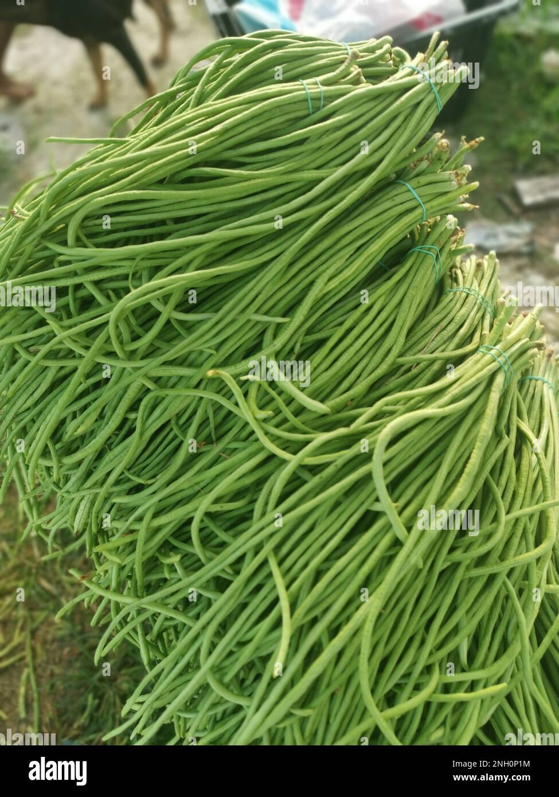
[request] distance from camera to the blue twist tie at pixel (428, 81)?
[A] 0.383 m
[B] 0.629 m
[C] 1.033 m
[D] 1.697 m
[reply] C
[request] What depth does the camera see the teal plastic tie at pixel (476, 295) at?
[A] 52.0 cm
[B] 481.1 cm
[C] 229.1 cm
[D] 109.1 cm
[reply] D
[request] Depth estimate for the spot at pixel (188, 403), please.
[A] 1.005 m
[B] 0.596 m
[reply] A
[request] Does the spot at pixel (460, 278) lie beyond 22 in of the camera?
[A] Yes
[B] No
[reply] A
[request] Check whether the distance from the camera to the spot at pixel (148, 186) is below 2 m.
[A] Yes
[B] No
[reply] A
